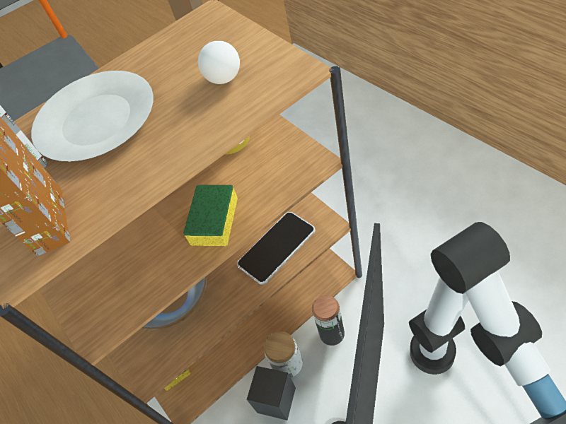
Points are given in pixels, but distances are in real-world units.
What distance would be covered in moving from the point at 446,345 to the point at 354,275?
0.271m

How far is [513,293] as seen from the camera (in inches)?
42.44

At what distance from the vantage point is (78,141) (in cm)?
70.2

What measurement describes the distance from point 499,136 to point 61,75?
1.690 metres

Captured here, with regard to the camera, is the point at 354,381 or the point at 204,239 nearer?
the point at 354,381

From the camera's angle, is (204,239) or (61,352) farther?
(204,239)

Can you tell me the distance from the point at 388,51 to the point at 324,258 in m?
0.586

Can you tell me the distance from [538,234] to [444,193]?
8.82 inches

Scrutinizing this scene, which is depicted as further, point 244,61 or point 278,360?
point 278,360

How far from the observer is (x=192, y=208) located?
31.82 inches

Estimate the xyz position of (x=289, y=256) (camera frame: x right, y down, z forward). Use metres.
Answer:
(0.011, 0.085, 0.983)

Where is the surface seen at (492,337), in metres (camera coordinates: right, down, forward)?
(0.293, 0.176, 0.729)

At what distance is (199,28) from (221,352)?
0.658 m

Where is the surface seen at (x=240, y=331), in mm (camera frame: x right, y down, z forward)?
(-93, 259, 1129)

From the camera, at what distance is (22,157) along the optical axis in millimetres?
573

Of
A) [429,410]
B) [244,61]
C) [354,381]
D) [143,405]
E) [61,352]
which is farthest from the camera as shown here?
[429,410]

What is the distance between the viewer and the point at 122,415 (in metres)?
1.716

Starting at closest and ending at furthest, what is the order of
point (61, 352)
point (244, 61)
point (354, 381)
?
1. point (354, 381)
2. point (61, 352)
3. point (244, 61)

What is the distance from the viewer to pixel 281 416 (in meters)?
0.994

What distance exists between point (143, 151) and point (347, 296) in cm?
62.5

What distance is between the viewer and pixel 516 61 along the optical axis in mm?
1085

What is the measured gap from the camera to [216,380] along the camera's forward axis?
1.074 metres

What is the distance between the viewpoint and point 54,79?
2098 mm
